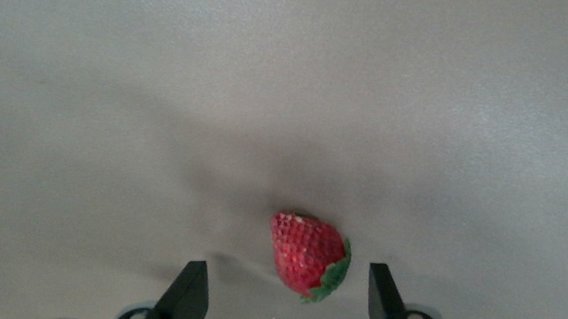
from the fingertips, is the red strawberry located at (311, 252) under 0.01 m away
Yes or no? No
